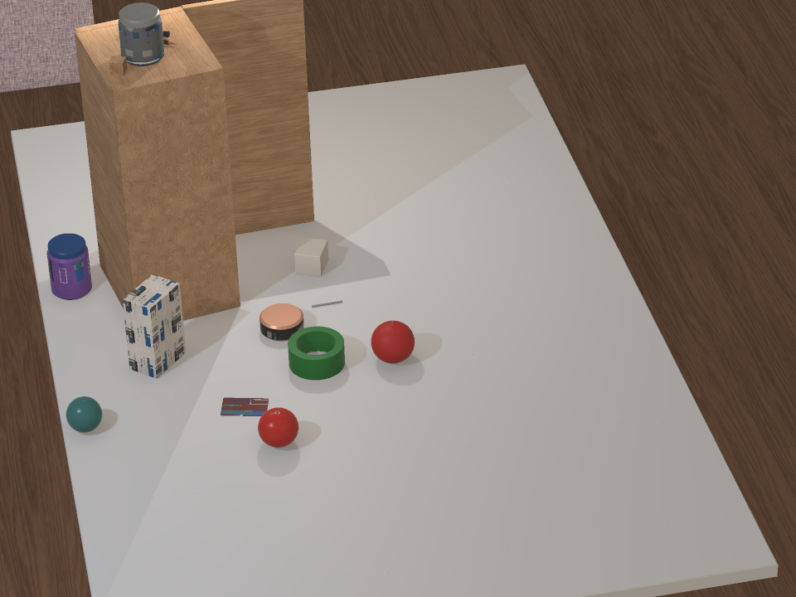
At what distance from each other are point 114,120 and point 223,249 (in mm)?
381

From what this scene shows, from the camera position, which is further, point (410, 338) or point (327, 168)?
point (327, 168)

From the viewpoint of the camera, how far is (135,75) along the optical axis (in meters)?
4.784

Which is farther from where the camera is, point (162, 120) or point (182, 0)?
point (182, 0)

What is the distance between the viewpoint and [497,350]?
4.976 m

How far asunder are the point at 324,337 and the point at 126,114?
0.580 metres

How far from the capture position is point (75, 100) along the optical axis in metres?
7.031

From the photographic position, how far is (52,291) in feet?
16.899

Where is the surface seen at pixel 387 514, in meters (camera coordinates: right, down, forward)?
(-0.018, 0.381, 4.588)

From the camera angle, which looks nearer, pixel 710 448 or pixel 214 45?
pixel 710 448

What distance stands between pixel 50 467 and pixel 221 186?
1089 mm

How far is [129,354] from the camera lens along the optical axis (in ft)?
16.176

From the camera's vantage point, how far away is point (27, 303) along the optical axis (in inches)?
246.64

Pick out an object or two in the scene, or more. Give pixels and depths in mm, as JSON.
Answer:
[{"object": "can", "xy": [281, 321], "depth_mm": 5010}]

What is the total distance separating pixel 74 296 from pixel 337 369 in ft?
1.915

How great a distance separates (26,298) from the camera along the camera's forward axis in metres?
6.282

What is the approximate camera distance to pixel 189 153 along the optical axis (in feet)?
15.987

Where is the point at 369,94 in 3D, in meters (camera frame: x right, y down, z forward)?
(-0.063, -0.453, 5.762)
